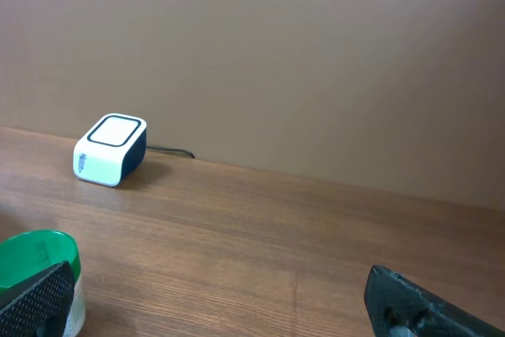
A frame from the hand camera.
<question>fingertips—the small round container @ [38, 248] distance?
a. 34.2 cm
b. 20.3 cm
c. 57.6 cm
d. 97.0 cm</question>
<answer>b.</answer>
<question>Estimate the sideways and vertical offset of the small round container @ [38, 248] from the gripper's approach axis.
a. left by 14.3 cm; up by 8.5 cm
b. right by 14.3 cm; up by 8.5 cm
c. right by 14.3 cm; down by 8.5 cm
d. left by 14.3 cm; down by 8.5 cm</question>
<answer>d.</answer>
